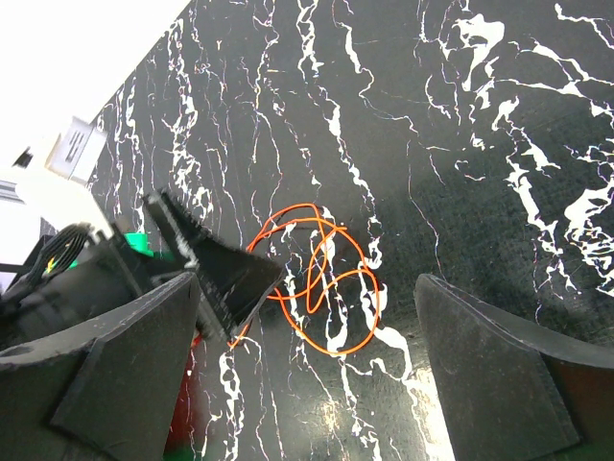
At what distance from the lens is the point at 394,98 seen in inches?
11.51

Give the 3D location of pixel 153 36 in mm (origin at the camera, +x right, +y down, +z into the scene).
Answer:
(-248, -311, 584)

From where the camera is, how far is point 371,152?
0.975 feet

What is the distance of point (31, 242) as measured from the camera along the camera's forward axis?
79.1cm

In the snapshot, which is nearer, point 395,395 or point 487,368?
point 487,368

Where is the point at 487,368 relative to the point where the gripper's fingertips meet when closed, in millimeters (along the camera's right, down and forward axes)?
(44, 13, -60)

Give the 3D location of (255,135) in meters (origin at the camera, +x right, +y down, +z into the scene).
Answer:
(-0.057, -0.103, 0.391)

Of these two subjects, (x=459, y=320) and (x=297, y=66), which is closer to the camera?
(x=459, y=320)

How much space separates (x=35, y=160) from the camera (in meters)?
0.213

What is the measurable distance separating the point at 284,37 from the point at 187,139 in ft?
0.577

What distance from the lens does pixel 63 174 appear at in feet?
0.717

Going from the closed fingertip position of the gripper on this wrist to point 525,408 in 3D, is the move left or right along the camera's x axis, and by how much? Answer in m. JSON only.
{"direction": "right", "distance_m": 0.044}

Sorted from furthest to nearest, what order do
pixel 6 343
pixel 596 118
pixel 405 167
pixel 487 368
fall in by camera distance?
pixel 405 167, pixel 596 118, pixel 6 343, pixel 487 368

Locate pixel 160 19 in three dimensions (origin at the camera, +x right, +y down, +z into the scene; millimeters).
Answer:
(-227, -325, 563)

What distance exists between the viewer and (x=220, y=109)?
44.1 cm

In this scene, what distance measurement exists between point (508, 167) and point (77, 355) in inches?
9.48

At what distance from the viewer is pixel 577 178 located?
0.208 meters

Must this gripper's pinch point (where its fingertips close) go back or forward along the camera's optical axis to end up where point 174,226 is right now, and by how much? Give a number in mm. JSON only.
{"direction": "forward", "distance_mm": 68}

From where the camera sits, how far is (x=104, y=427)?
0.267ft

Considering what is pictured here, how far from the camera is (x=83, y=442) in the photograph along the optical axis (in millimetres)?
75

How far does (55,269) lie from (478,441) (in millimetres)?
229

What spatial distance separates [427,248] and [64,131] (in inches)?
9.41

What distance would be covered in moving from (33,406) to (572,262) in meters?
0.236

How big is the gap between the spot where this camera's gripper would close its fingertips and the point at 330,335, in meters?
0.154

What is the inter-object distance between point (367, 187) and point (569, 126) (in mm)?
134

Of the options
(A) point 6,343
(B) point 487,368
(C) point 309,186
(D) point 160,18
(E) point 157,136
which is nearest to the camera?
(B) point 487,368

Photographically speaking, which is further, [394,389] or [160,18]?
[160,18]
